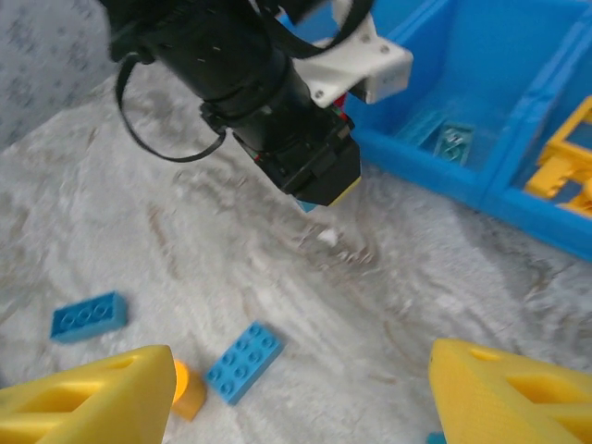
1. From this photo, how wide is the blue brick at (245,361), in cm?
Approximately 3.5 centimeters.
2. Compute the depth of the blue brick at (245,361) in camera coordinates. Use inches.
Approximately 11.9 inches.
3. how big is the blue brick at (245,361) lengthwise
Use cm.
Approximately 6.3 centimeters.
